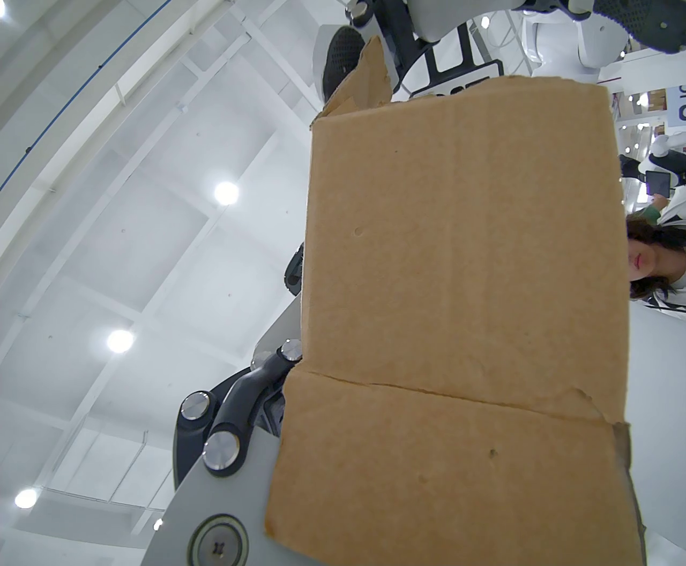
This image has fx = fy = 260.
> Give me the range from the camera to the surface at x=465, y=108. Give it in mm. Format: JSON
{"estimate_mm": 63}
